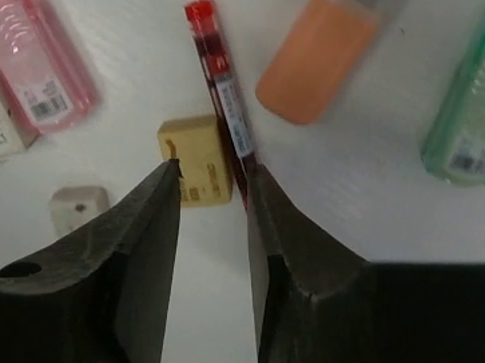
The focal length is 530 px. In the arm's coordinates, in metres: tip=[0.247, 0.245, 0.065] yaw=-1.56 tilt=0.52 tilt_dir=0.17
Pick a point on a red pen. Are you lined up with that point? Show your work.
Red pen: pixel (239, 146)
Going straight down, the gripper lands at: (227, 121)
Error right in the picture ~ 0.004 m
Error up in the picture ~ -0.009 m
Picture right, in the arm's axes = (cos(yaw), sin(yaw)) = (cos(-1.56), sin(-1.56)) = (0.011, -1.000)
Picture up, in the arm's axes = (-sin(yaw), cos(yaw)) = (1.000, 0.011)
Move = error right * picture right + error up * picture up = 0.004 * (0.011, -1.000) + (-0.009) * (1.000, 0.011) = (-0.009, -0.004) m
New position = tip + move = (0.247, 0.245) + (-0.009, -0.004) = (0.238, 0.241) m
Distance to move = sqrt((-0.009)**2 + (-0.004)**2) = 0.010 m
Lined up (within 0.02 m)? 0.010 < 0.02, so yes
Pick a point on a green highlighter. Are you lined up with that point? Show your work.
Green highlighter: pixel (468, 144)
Going straight down, the gripper lands at: (227, 121)
Error right in the picture ~ 0.083 m
Error up in the picture ~ -0.005 m
Picture right, in the arm's axes = (cos(yaw), sin(yaw)) = (cos(-1.56), sin(-1.56)) = (0.011, -1.000)
Picture up, in the arm's axes = (-sin(yaw), cos(yaw)) = (1.000, 0.011)
Move = error right * picture right + error up * picture up = 0.083 * (0.011, -1.000) + (-0.005) * (1.000, 0.011) = (-0.004, -0.083) m
New position = tip + move = (0.247, 0.245) + (-0.004, -0.083) = (0.243, 0.162) m
Distance to move = sqrt((-0.004)**2 + (-0.083)**2) = 0.083 m
Lined up (within 0.02 m)? 0.083 >= 0.02, so no
